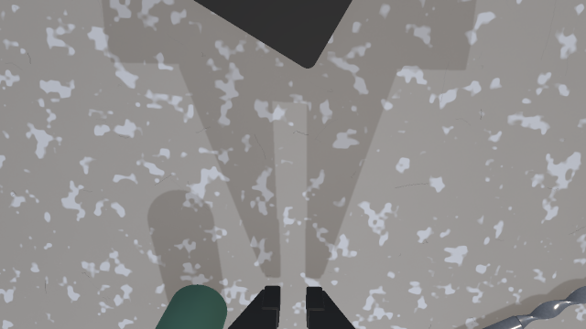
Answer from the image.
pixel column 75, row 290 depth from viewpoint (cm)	16.6
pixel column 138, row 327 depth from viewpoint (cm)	17.0
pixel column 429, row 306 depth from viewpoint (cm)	16.5
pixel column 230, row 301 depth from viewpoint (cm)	16.6
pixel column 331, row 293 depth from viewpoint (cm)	16.4
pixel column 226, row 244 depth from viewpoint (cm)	15.9
